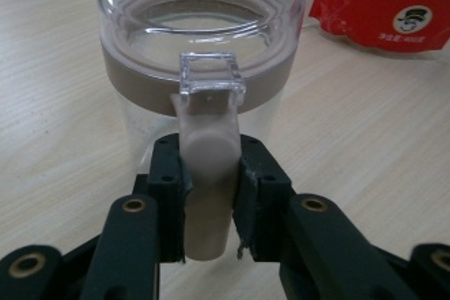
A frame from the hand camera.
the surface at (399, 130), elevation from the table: 0 millimetres.
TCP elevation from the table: 65 millimetres.
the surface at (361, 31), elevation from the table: 22 millimetres.
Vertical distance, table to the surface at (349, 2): 45 millimetres.
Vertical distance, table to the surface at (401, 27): 32 millimetres.
